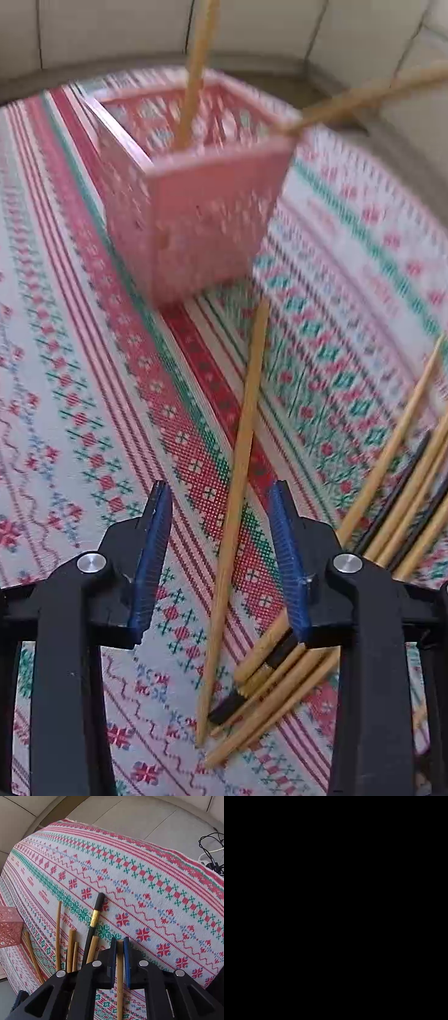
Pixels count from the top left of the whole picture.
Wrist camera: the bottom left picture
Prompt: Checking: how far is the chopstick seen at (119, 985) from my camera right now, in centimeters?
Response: 11.6 centimeters

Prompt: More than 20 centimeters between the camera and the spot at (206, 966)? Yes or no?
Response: no

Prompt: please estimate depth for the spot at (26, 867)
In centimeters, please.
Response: 21.5 centimeters

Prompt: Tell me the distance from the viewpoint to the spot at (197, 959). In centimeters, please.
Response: 9.5 centimeters

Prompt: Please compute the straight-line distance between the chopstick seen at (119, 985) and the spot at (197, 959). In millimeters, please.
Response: 98 millimeters

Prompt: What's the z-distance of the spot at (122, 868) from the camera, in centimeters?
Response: 13.2 centimeters

